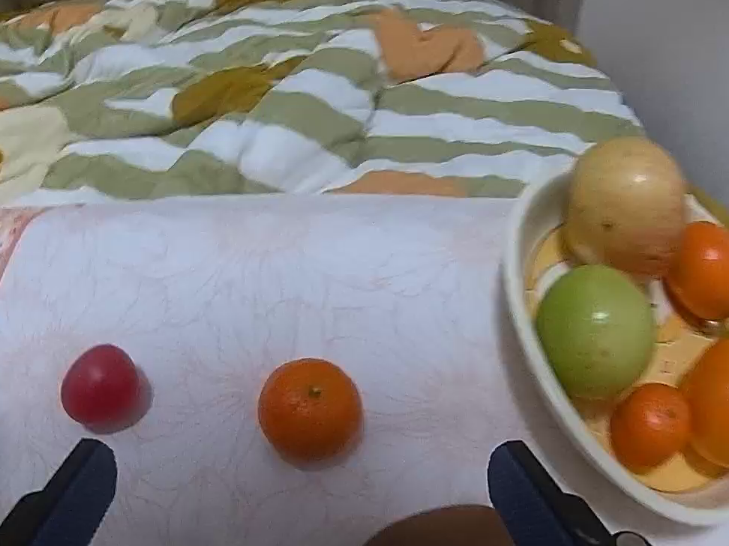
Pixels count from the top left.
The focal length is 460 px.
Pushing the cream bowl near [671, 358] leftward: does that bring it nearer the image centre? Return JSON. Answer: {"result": "yes"}
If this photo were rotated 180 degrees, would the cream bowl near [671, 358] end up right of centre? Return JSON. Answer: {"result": "no"}
